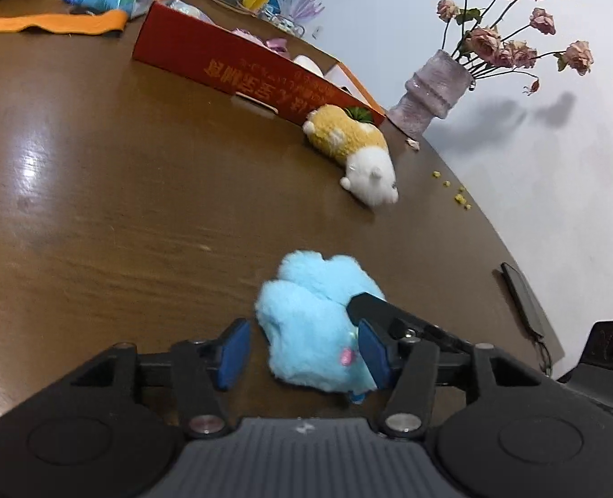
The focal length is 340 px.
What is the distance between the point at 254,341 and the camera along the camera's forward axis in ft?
0.58

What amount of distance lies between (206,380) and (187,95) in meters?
0.31

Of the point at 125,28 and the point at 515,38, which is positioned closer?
the point at 125,28

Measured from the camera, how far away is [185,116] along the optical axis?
0.903 feet

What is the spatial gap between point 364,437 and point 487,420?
0.03m

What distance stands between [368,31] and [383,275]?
1.55m

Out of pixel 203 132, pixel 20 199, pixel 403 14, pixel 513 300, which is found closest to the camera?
pixel 20 199

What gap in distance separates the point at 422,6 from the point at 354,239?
1.38m

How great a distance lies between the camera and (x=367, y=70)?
1.34 m

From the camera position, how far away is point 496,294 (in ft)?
1.55

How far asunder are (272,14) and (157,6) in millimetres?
2088

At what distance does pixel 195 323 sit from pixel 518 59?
0.81 meters

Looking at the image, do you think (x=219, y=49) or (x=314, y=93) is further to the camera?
(x=314, y=93)

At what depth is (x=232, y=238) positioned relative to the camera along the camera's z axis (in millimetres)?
216

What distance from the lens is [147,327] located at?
145mm

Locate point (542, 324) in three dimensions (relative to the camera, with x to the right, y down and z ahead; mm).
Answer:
(496, 161, 569)

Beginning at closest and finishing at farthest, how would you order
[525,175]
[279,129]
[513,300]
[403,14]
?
1. [279,129]
2. [513,300]
3. [525,175]
4. [403,14]

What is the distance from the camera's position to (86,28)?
268mm

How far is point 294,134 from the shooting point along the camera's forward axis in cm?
38.3

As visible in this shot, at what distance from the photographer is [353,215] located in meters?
0.34

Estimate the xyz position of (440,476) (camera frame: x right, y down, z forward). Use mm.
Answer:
(23, 39, 45)

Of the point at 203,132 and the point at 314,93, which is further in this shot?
the point at 314,93

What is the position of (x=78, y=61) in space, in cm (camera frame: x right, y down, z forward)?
(-21.9, -17.8, 23.0)
